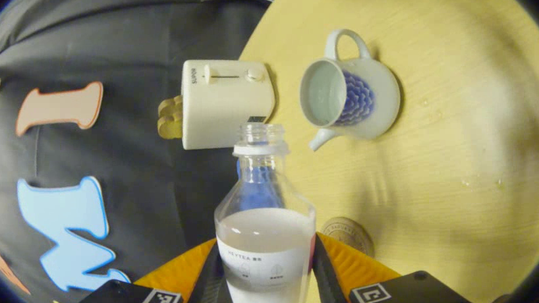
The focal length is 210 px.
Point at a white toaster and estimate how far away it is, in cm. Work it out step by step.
Location: (227, 102)
Opposite edges: (182, 104), (275, 104)
Size in the image = 275 - 182 = 93 px
True size ~ 16.2 cm
Distance from the camera = focal length * true size / size in the image = 210 * 16.2 / 93 = 36.6 cm
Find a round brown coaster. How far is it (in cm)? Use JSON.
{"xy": [346, 235], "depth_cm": 20.9}
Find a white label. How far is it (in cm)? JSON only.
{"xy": [266, 251], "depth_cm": 9.4}
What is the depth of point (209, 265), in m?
0.100
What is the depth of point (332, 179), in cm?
24.6
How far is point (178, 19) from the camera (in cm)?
50.3
